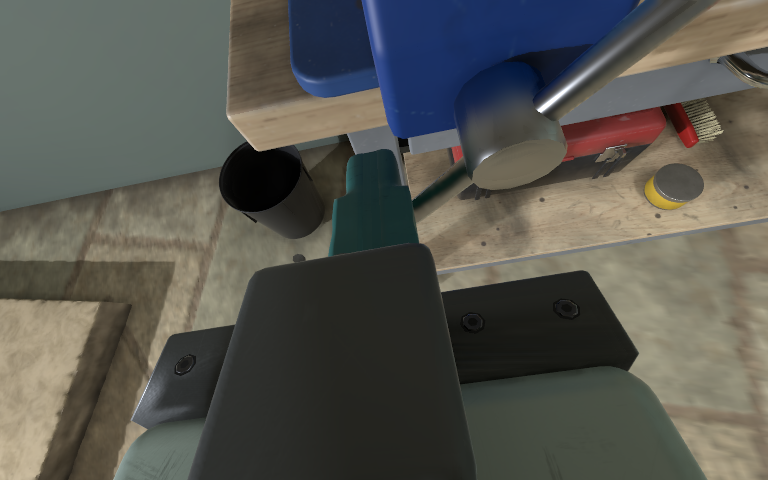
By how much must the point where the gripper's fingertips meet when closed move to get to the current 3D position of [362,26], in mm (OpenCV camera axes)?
(-8, -84, 27)

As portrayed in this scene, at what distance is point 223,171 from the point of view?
0.981 meters

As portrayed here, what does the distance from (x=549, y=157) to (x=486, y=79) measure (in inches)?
1.18

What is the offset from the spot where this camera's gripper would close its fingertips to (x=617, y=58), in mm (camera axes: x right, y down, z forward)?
(58, -15, -75)

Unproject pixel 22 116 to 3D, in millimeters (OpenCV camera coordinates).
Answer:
(-1022, -349, 986)

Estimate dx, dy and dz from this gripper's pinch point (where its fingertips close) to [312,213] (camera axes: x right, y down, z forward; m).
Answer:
(-0.219, -0.055, 0.930)

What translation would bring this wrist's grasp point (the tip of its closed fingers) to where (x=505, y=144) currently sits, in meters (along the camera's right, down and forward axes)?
(0.037, 0.001, -0.059)

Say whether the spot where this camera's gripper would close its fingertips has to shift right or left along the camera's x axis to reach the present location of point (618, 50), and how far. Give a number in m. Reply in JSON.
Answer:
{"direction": "right", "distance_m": 0.057}

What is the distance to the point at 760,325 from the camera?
35.01 inches

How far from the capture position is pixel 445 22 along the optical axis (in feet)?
0.311

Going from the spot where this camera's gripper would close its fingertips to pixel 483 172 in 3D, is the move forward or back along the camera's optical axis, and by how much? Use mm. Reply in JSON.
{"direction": "back", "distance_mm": 49}

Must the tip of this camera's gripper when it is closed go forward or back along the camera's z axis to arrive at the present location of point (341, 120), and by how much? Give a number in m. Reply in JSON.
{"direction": "forward", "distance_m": 0.055}

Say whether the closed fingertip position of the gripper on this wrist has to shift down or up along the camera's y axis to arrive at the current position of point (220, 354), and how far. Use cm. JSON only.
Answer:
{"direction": "down", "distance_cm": 5.2}

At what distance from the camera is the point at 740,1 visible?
0.558 ft

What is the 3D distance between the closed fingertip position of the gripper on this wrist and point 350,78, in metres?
0.059

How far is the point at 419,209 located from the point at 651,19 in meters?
0.091

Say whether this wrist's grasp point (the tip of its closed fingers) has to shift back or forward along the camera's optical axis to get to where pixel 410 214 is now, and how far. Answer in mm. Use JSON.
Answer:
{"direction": "back", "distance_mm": 44}

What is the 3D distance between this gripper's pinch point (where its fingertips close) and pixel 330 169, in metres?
1.125

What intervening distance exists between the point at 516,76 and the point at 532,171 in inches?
1.13

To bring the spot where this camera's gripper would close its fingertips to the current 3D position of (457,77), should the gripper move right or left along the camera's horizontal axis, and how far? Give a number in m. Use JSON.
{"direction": "right", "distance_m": 0.027}
